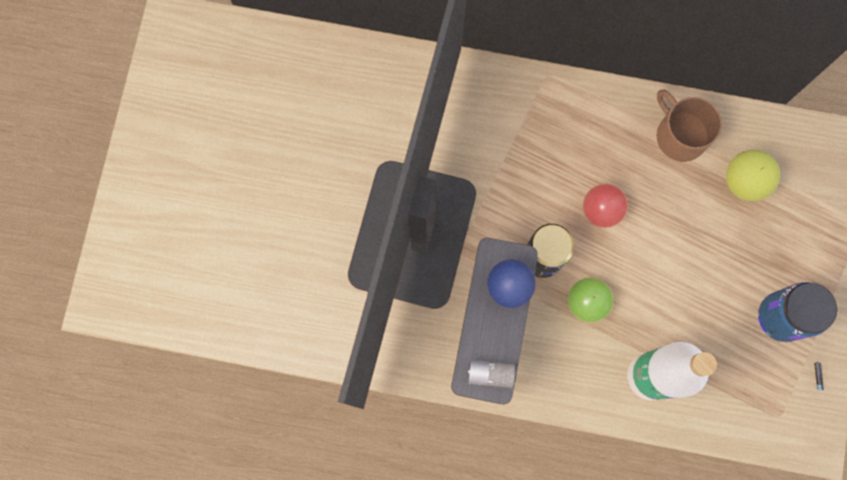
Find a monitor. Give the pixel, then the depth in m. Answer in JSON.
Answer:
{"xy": [410, 221], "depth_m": 1.352}

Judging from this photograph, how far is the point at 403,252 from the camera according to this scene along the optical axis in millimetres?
1414

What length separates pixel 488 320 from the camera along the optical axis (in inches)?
53.61

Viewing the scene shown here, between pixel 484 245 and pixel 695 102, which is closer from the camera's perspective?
pixel 484 245

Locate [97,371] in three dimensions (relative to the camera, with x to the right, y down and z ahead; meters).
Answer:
(-0.776, 0.313, 2.322)

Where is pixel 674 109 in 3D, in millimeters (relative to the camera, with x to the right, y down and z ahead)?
(409, -212, 1587)

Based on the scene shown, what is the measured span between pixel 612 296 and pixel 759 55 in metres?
0.75

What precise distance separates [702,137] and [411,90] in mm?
490

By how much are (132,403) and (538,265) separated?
124.5 cm

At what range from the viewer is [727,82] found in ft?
6.99

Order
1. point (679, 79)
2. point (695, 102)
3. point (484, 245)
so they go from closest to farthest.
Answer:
point (484, 245), point (695, 102), point (679, 79)

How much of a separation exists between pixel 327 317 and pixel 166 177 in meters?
0.35

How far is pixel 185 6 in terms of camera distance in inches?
65.51

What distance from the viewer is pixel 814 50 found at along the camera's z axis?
190.0 cm

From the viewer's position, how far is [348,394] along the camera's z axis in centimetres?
111.2

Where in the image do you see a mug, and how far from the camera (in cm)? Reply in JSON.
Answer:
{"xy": [687, 127], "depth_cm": 161.7}

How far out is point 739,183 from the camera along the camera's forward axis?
5.059 feet

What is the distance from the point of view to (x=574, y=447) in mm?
2287

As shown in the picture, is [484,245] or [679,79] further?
[679,79]
